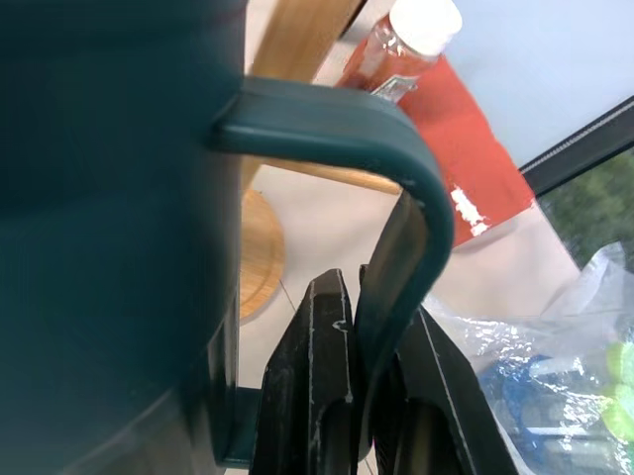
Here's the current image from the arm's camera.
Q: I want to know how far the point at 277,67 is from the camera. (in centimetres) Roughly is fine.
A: 13 centimetres.
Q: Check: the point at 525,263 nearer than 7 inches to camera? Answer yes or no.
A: No.
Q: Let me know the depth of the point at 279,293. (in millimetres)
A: 286 millimetres.
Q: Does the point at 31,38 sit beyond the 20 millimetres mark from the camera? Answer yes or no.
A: Yes.
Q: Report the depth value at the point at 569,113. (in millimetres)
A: 514 millimetres.
